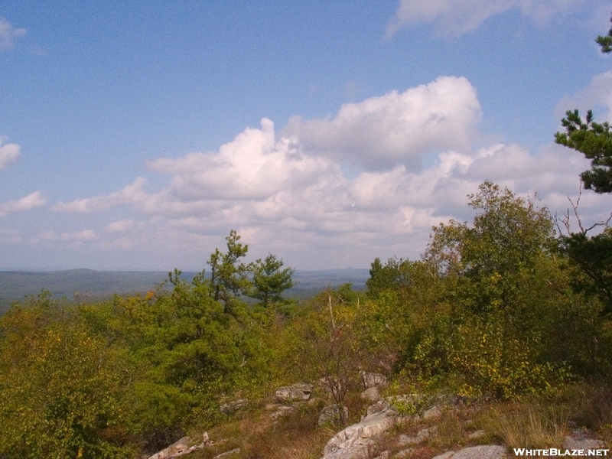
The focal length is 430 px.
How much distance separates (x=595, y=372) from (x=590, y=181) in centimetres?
583

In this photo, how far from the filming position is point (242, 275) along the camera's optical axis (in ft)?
83.3

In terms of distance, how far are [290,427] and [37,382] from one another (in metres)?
11.4

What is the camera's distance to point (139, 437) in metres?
22.9

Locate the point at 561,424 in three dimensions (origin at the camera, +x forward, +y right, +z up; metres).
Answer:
(8.70, 5.21, -3.98)

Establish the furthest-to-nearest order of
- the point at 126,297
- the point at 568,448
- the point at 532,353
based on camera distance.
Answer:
the point at 126,297
the point at 532,353
the point at 568,448

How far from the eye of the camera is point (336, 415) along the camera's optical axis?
1548 centimetres

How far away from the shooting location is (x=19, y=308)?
3953cm

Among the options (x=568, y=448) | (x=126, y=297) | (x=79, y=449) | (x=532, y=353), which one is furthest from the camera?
(x=126, y=297)

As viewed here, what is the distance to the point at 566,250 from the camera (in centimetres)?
1114

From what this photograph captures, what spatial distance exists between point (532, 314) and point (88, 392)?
19.0m

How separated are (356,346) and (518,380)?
19.1ft

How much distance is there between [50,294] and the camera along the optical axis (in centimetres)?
4825

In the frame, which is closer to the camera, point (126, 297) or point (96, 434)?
point (96, 434)

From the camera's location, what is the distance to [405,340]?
68.6ft

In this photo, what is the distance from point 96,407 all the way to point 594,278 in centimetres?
1958

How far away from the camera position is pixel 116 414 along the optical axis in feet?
63.6

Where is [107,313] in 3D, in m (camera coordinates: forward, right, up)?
(42.62, -19.88, -8.39)

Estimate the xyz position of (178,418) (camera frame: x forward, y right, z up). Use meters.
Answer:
(20.05, -6.00, -8.88)

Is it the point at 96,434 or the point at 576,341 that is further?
the point at 96,434

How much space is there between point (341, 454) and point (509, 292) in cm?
1208

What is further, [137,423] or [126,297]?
[126,297]

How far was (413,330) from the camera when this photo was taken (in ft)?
67.9
